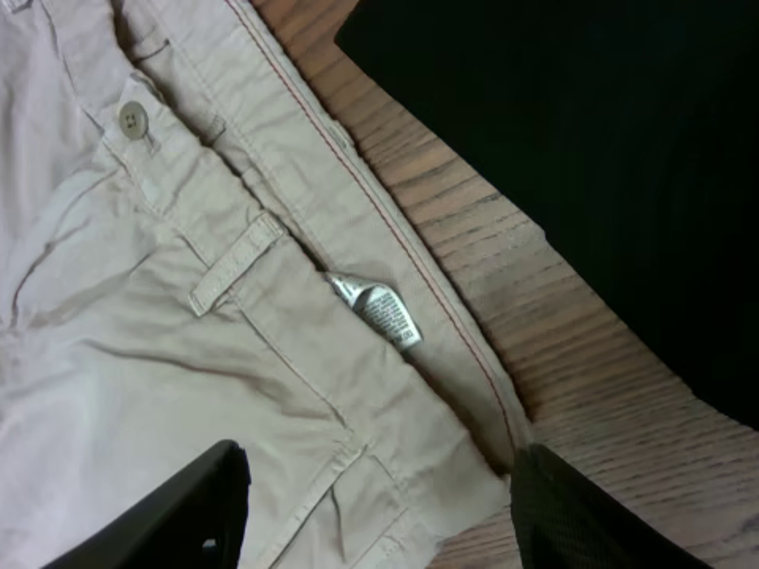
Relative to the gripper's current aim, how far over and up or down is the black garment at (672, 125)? Right by 8.7 centimetres, then up by 5.1 centimetres
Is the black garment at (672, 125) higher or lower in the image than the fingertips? Higher
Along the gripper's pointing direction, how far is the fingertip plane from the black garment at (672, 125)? Around 8.6 centimetres
